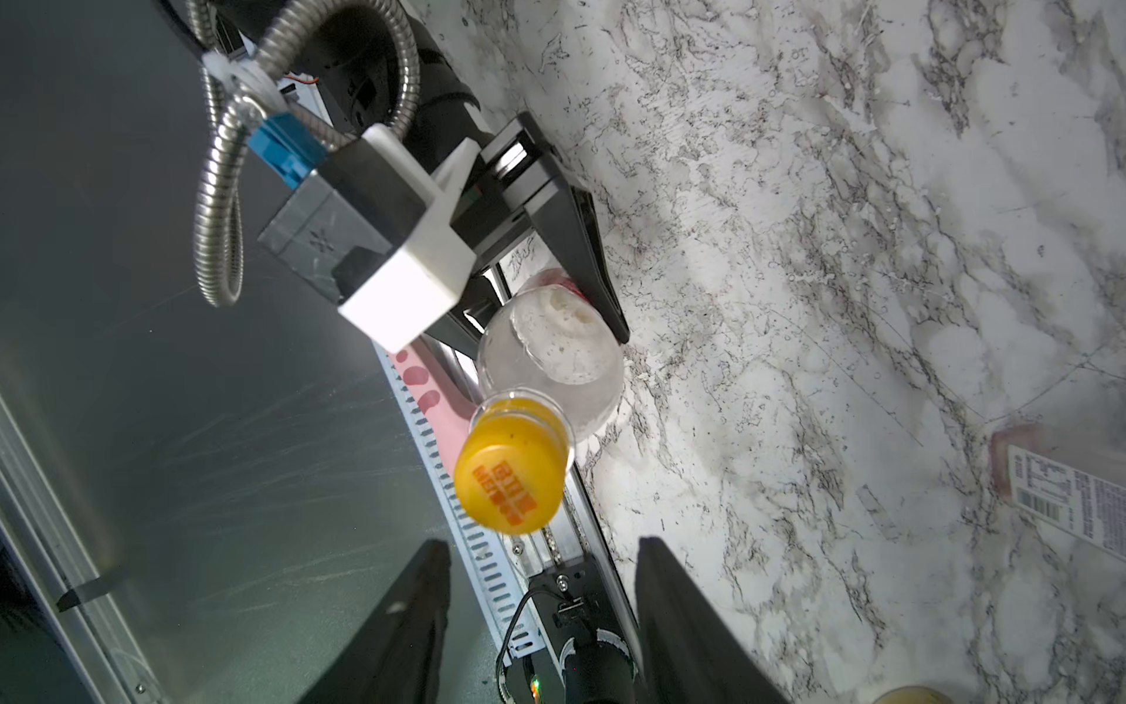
Which one is closer to the lens, the orange-yellow cap near (510, 473) or the bottle near (549, 355), in this image?
The orange-yellow cap.
Width of the orange-yellow cap near (510, 473) please. A rough figure will do.
Somewhere near 26 mm.
Give me the direct distance from the orange-yellow cap near (510, 473) to the bottle near (549, 355). A rough figure will do.
Around 64 mm, point to point.
